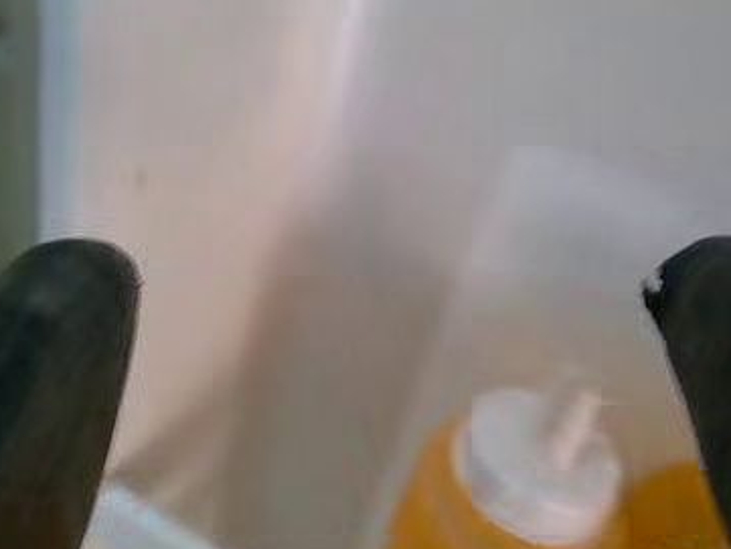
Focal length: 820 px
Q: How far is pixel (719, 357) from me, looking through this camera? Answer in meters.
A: Estimated at 0.085 m.
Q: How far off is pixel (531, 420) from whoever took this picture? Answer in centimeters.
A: It's 17.0 cm away.
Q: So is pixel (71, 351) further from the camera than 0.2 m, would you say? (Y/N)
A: N
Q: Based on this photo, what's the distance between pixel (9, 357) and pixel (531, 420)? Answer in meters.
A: approx 0.124 m
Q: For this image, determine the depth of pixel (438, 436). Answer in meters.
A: It's about 0.189 m away.
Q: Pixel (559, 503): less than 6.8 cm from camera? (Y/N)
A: N
